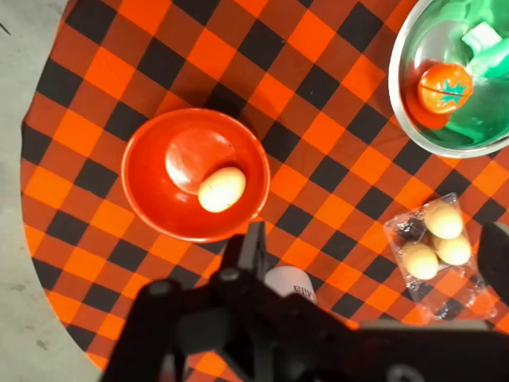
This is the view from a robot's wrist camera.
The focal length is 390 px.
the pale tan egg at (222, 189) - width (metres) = 0.04
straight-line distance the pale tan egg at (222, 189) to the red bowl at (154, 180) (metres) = 0.09
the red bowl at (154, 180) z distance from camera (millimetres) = 477
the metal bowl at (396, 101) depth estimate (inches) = 16
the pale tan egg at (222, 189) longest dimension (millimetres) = 63
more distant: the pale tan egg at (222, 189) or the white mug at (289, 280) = white mug
